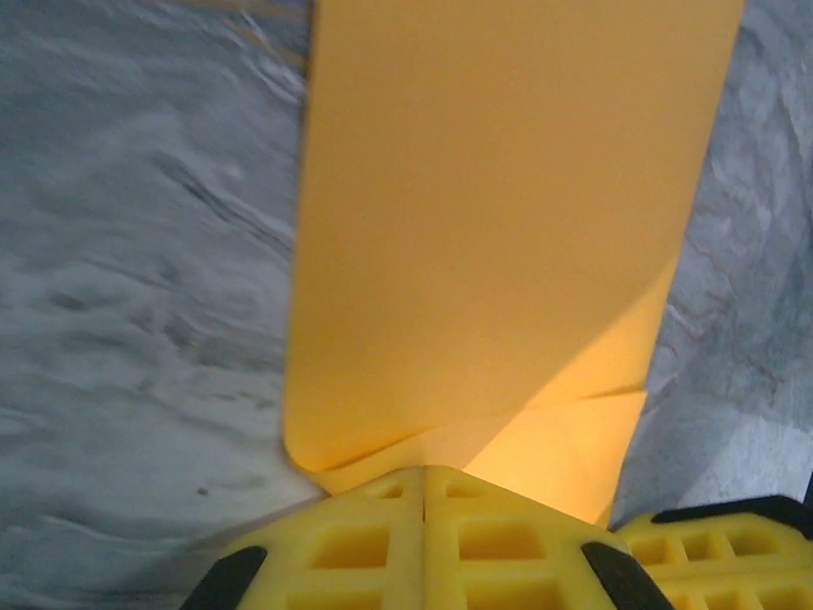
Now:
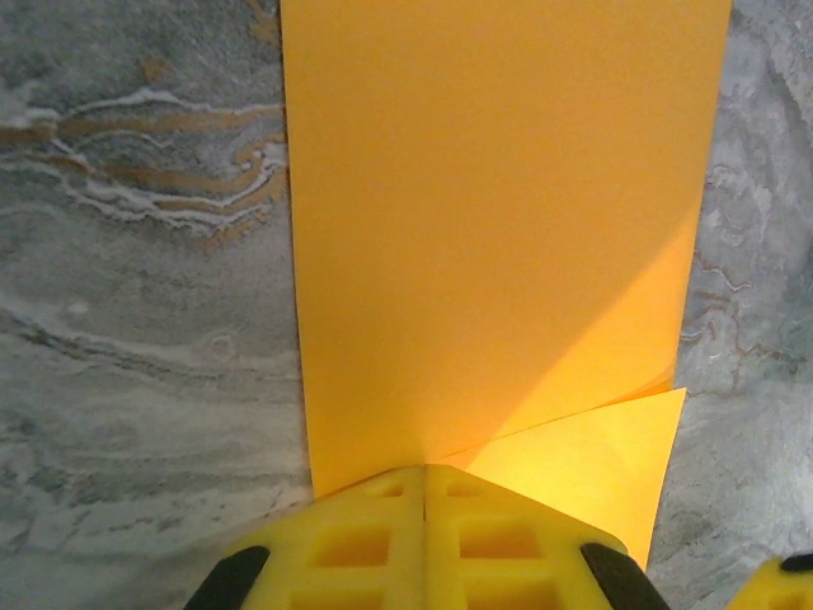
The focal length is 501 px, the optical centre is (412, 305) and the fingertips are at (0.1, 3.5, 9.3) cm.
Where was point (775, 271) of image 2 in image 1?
[768, 288]
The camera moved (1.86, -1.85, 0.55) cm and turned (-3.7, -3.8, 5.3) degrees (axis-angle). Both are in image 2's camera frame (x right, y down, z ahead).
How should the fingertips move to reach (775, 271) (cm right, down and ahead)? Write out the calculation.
Match in image 1: (768, 288)
Lens distortion: small
With the camera's turn undone = (768, 288) rotated by (3.7, 3.8, -5.3) degrees = (818, 217)
Disparity in y = 217 - 271 = -54 px
Pixels from centre = 217 - 305 = -88 px
Depth = (focal length * move down - pixels from centre * move ahead) / disparity = (501 * (-1.85) - (-88) * 0.55) / (-54) = (-926.85 - (-48.4)) / (-54) = -878.45 / (-54) = 16.3 cm
Right of the camera ~ 12.0 cm
Down from the camera ~ -1.1 cm
Offset = (right, down, depth) - fingertips = (12.0, -1.1, 16.3) - (0.1, 3.5, 9.3) = (11.9, -4.6, 7.0) cm
Between the fingers? no
